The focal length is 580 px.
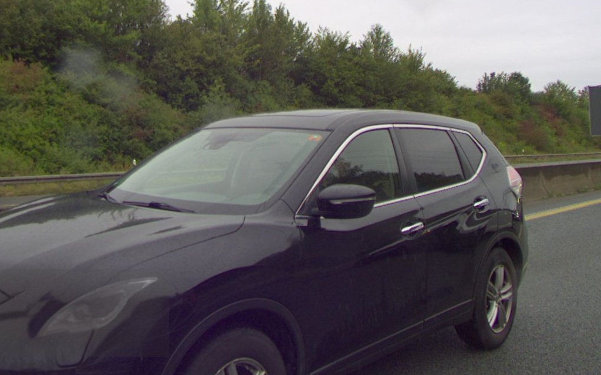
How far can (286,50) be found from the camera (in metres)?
51.9

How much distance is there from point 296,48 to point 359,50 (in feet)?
25.5

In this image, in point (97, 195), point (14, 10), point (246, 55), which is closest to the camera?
point (97, 195)

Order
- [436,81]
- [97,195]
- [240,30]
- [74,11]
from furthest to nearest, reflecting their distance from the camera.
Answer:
1. [436,81]
2. [240,30]
3. [74,11]
4. [97,195]

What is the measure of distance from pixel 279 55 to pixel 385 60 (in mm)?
12639

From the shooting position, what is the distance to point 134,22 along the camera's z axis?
1637 inches

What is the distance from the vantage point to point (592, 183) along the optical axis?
1869cm

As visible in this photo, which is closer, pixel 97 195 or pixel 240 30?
pixel 97 195

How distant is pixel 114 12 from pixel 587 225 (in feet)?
113

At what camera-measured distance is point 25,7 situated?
31.8 metres

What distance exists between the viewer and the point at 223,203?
14.6 feet

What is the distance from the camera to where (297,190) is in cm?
418

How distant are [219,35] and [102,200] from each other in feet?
139

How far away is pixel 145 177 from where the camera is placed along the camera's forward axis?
3.82 metres

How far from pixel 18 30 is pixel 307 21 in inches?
1248

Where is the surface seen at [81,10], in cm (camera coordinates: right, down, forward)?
(-1378, -1078, 3455)

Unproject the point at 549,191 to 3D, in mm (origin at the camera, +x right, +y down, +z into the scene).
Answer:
(6183, 40, 16148)

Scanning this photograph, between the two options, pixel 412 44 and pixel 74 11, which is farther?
pixel 412 44

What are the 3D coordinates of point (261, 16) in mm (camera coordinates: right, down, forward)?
(-3253, -13857, 48132)

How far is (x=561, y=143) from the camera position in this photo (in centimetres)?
8181

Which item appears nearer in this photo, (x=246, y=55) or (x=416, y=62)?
(x=246, y=55)

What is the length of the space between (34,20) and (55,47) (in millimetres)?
2301

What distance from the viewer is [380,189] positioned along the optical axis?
12.6 ft
